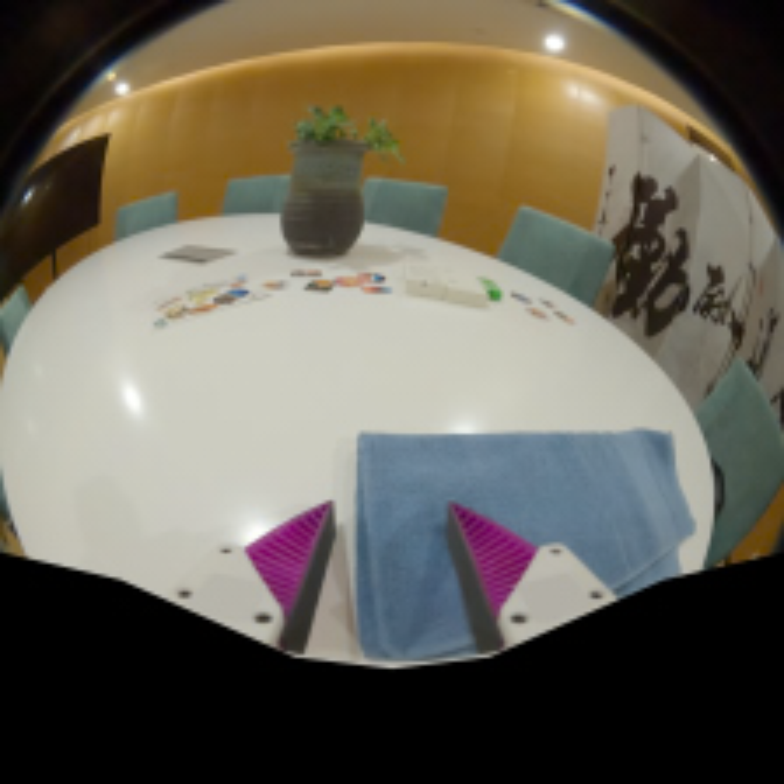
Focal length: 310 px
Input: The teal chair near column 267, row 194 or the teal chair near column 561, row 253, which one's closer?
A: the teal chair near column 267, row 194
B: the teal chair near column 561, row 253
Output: B
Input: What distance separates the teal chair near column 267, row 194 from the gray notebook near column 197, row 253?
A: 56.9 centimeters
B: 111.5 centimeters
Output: B
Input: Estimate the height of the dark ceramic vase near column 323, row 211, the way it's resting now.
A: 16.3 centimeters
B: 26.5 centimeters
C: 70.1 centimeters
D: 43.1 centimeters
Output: B
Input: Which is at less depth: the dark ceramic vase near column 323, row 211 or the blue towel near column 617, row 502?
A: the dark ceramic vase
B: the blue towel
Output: B
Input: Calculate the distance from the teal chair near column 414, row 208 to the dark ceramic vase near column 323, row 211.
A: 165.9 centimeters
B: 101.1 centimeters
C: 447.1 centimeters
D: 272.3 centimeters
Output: B
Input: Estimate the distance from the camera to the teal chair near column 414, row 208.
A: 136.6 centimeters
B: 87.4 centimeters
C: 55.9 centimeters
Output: A
